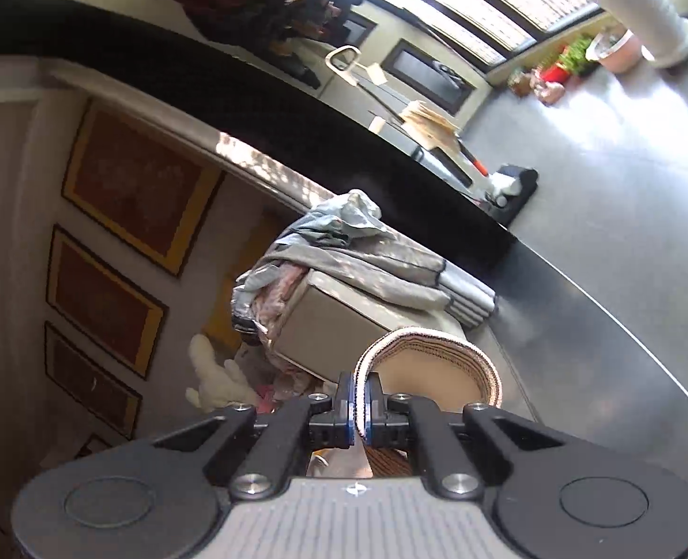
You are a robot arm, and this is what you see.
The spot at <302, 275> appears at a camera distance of 95.0 cm.
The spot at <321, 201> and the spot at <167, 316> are 133.6 cm apart.
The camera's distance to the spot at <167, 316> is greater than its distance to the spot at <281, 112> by 76.3 cm.
